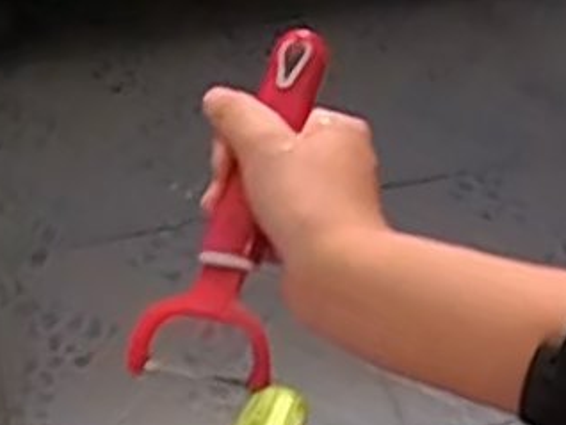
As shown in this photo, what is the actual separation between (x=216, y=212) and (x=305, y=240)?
0.188ft

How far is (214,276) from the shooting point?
0.47m

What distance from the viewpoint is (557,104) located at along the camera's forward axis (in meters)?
1.21

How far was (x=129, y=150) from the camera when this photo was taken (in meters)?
1.15

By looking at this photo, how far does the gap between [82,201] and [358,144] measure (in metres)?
0.66

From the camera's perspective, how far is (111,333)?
3.188 ft

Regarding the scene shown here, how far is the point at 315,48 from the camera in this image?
0.50 meters

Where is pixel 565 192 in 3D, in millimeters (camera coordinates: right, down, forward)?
(265, -18, 1082)

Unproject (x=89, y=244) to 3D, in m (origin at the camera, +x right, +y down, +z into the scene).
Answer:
(-0.179, 0.030, 1.067)

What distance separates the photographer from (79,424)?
902 mm

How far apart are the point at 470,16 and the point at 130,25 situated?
15.49 inches

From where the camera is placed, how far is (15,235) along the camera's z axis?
3.498 ft

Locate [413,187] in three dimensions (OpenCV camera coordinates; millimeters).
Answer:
(118, -22, 1044)

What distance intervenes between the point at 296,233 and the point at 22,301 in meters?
0.61

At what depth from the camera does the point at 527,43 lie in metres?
1.28

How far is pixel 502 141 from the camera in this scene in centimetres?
112.6

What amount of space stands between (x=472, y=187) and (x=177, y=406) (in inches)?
13.11

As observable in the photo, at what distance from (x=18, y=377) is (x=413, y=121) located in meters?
0.46
